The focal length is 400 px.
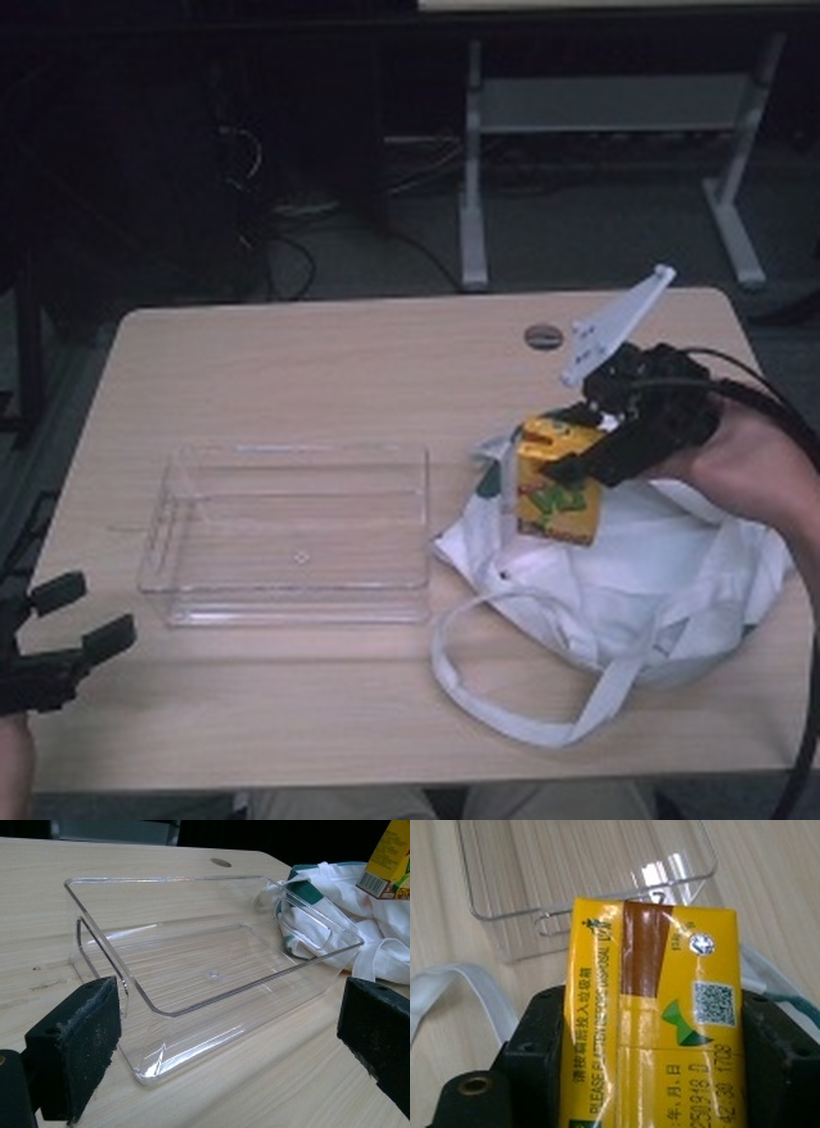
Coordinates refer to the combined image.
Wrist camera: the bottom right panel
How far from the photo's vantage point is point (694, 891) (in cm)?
33.9

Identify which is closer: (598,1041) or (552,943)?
(598,1041)

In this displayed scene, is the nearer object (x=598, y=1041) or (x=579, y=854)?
(x=598, y=1041)

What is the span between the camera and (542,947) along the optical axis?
0.310 m

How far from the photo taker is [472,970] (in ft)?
0.814

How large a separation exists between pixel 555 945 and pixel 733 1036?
24.1 cm

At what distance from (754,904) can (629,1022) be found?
0.293m

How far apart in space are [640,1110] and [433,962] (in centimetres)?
26.5

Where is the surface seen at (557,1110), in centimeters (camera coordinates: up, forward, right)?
(-2.6, 7.7, -1.1)

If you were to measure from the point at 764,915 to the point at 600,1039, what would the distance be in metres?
0.296

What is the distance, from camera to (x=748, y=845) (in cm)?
36.3

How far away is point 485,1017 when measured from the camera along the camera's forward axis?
11.44 inches

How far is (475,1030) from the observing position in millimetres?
287

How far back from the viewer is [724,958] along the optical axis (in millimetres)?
88

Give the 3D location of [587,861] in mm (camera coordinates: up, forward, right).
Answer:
(94, 340, -23)

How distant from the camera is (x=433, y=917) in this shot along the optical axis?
0.311 metres

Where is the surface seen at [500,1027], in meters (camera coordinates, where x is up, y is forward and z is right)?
(-0.030, 0.227, -0.065)

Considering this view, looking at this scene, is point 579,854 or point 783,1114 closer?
point 783,1114

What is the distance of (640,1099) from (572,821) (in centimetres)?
31.7

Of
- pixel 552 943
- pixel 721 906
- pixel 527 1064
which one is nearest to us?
pixel 527 1064

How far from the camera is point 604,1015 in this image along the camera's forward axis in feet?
0.275

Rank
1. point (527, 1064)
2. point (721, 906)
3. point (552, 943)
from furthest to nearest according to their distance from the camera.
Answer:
1. point (721, 906)
2. point (552, 943)
3. point (527, 1064)
